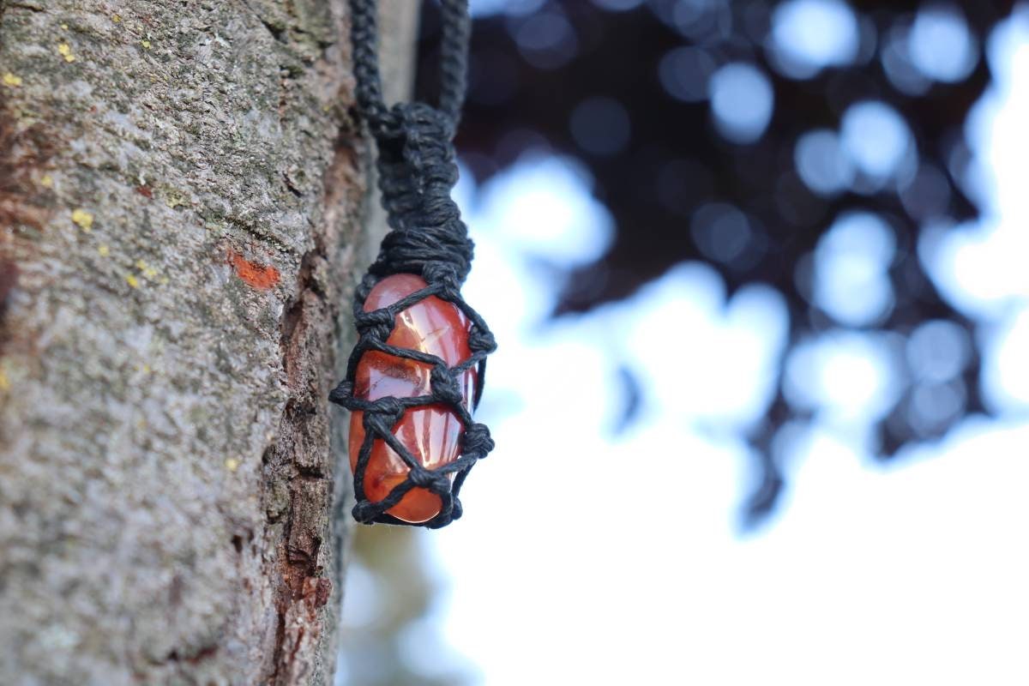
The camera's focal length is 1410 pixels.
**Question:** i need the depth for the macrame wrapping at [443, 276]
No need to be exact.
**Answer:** 171 mm, roughly.

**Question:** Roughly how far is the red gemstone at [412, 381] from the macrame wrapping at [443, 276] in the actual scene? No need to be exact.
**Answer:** They're about 14 mm apart.

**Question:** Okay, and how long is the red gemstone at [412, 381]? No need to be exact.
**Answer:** Looks like 28 mm.

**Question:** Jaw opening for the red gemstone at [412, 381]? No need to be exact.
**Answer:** Close to 14 mm.

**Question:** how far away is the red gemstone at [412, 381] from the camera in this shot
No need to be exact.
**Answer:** It's roughly 166 mm from the lens.

